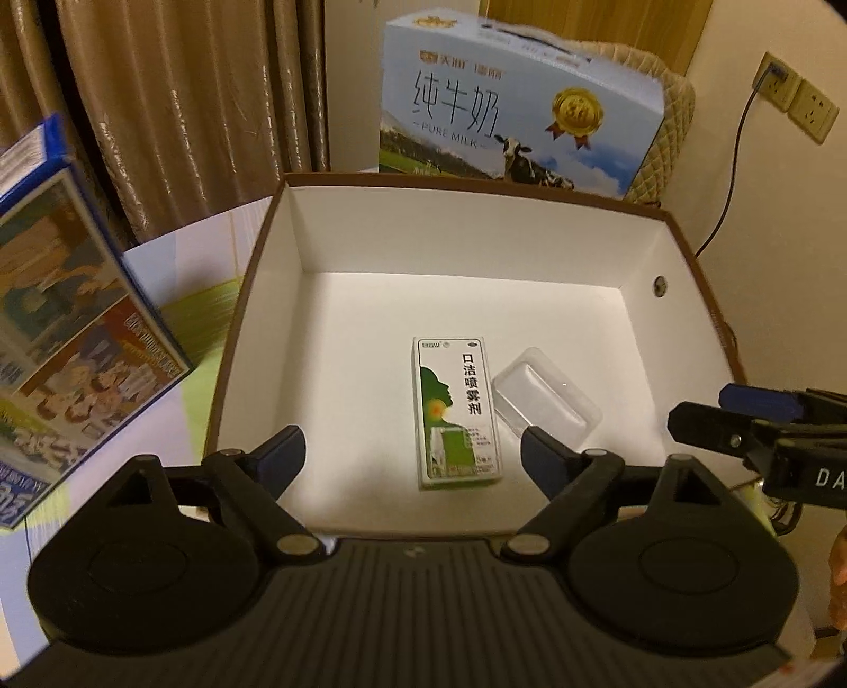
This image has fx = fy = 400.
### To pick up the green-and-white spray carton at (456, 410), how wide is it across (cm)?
5.6 cm

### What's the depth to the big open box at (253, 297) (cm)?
23.0 cm

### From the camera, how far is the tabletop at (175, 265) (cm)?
36.8 cm

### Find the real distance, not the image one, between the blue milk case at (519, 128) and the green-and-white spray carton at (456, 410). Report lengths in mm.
264 mm

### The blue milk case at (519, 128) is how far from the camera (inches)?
12.9 in

